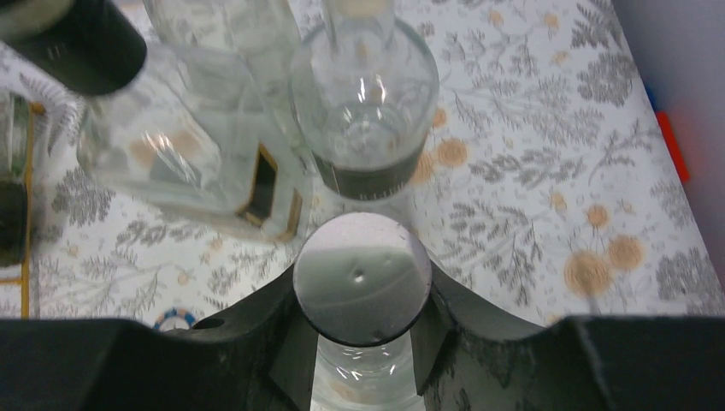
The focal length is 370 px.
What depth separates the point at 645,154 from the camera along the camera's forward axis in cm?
34.8

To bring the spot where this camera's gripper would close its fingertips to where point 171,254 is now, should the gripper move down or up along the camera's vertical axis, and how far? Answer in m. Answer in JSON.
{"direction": "down", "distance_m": 0.022}

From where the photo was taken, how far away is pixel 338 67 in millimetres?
193

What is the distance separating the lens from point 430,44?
0.380 meters

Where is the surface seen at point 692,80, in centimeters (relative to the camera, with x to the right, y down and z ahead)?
(31.4, -12.5, 35.3)

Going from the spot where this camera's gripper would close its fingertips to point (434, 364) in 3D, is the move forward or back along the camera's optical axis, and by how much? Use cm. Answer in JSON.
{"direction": "back", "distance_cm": 6.6}

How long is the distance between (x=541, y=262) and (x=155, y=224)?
1.154 ft

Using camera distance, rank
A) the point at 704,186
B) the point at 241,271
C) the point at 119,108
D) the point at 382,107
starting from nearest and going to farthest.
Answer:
the point at 119,108, the point at 382,107, the point at 241,271, the point at 704,186

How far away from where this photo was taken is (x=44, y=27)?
9.0 centimetres

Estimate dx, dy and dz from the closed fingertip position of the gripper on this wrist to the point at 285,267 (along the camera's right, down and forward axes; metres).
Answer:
(-0.071, 0.033, 0.179)

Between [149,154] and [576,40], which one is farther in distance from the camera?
[576,40]

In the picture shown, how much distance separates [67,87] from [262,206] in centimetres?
10.5

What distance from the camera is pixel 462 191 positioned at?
34.2cm

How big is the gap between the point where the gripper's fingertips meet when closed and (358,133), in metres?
0.086

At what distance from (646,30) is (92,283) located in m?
0.604

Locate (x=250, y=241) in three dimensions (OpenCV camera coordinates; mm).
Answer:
(-104, 29, 333)

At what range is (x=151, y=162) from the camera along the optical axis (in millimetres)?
142

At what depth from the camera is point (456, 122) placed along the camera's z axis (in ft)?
1.177

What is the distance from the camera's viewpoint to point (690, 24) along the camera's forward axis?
1.128 feet

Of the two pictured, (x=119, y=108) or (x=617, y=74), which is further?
(x=617, y=74)

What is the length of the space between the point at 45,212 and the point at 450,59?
0.418 m

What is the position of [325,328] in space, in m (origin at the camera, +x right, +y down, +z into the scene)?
(-0.011, 0.031, 0.098)

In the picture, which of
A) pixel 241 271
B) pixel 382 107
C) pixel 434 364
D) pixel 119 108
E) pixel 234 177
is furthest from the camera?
pixel 241 271

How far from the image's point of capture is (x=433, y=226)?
335mm

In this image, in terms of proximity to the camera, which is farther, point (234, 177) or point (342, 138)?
point (342, 138)

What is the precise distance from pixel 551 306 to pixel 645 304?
0.265ft

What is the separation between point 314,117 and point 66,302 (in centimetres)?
29.8
